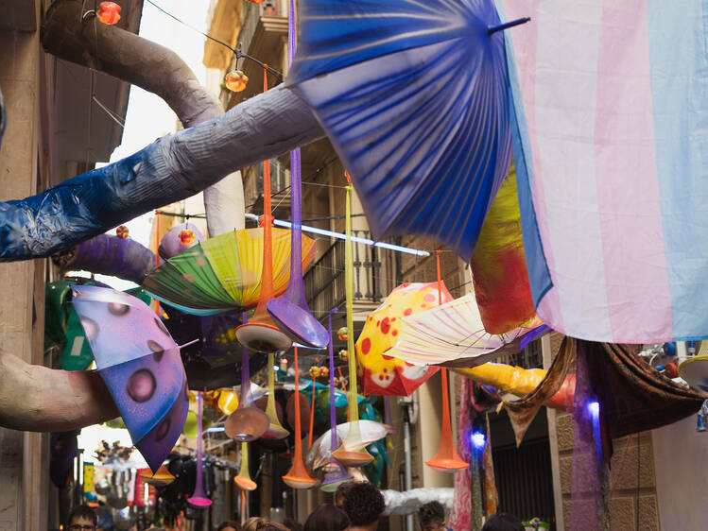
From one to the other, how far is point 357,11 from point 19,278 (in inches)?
106

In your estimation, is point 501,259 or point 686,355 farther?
point 686,355

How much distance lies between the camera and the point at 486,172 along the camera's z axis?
3.90 meters

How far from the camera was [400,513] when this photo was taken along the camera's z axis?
35.0 feet

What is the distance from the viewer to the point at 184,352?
24.7ft

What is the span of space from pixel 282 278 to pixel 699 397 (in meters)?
2.83

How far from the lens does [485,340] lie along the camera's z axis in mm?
6434

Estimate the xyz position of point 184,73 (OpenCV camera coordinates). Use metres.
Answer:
(-1.20, -1.37, 6.85)

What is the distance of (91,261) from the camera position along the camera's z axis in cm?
763

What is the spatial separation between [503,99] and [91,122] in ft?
22.0

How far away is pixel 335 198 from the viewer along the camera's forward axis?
721 inches

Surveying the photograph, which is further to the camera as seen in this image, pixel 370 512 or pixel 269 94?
pixel 370 512

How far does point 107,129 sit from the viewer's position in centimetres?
997

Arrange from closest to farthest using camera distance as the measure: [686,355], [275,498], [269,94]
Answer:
1. [269,94]
2. [686,355]
3. [275,498]

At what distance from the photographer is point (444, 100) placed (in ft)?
11.6

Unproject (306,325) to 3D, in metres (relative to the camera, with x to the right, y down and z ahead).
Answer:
(-0.25, 0.31, 5.03)

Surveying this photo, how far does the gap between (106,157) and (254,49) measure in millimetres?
8682

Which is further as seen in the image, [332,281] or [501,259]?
[332,281]

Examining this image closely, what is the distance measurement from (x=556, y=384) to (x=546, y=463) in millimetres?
4689

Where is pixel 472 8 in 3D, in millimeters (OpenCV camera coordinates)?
(438, -951, 3565)

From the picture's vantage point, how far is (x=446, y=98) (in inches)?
139

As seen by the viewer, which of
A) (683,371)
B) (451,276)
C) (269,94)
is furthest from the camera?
(451,276)

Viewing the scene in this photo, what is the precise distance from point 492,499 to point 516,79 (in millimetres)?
6494
